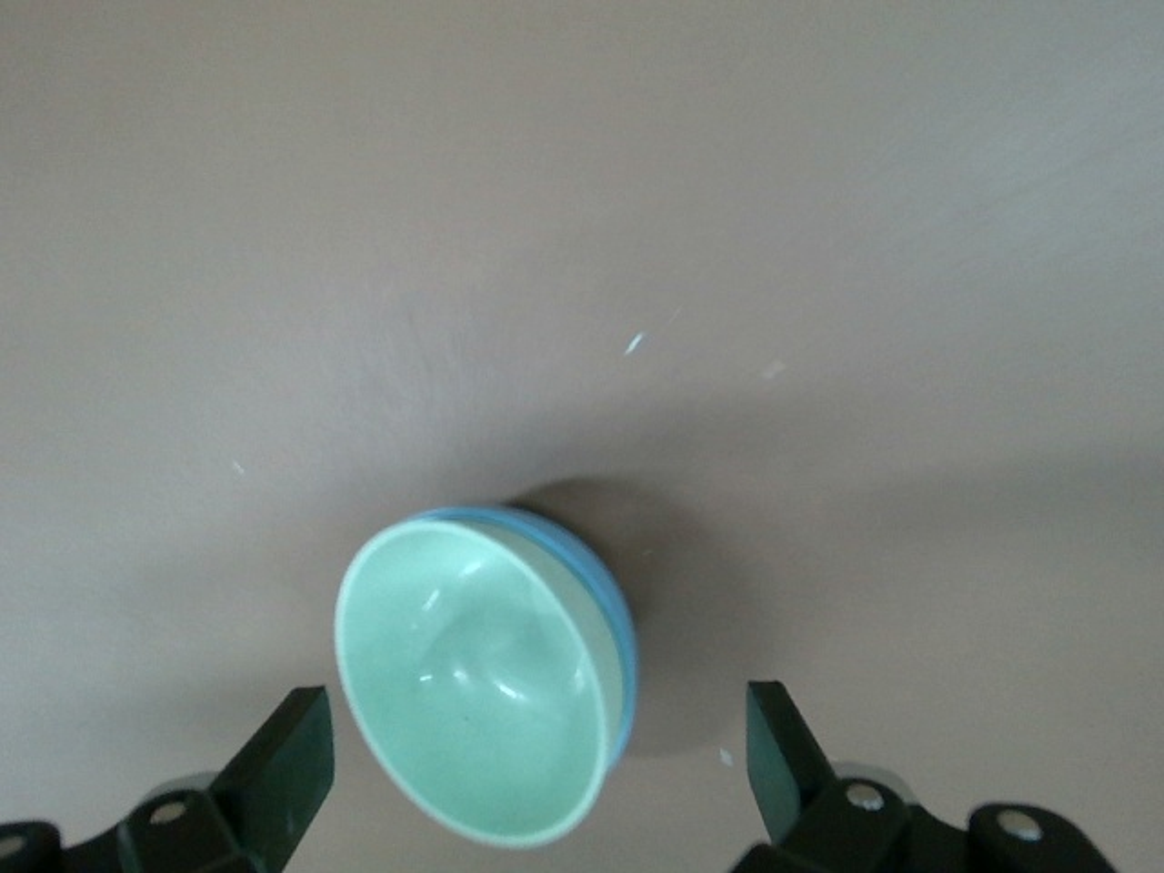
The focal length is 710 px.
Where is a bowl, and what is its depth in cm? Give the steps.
Position in the image: (486, 655)
Edge pixels: (341, 677), (633, 677)
Span in the image = 633 − 341 = 292 px
True span ≈ 12.4 cm
Distance from the camera = focal length × true span ÷ span in the image = 710 × 12.4 ÷ 292 = 30.2 cm
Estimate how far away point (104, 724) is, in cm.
45.2
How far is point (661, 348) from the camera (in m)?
0.29
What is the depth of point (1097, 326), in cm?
23.9
